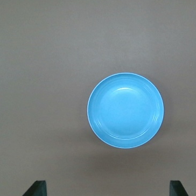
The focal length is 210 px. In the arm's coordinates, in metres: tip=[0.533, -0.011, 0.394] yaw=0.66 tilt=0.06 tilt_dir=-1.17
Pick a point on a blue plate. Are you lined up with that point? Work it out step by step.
Blue plate: at (125, 110)
Going straight down, the gripper lands at: (120, 108)
Error right in the image ≈ 0.014 m
Error up in the image ≈ -0.007 m
Image right, in the arm's axes = (cos(yaw), sin(yaw)) = (cos(0.66), sin(0.66)) = (0.790, 0.613)
Image up, in the arm's axes = (-sin(yaw), cos(yaw)) = (-0.613, 0.790)
Move = error right × image right + error up × image up = 0.014 × (0.790, 0.613) + (-0.007) × (-0.613, 0.790) = (0.015, 0.003) m
New position = tip + move = (0.533, -0.011) + (0.015, 0.003) = (0.548, -0.008) m
Length of the move = √(0.015² + 0.003²) = 0.015 m
Lined up (within 0.02 m)? 0.015 < 0.02, so yes
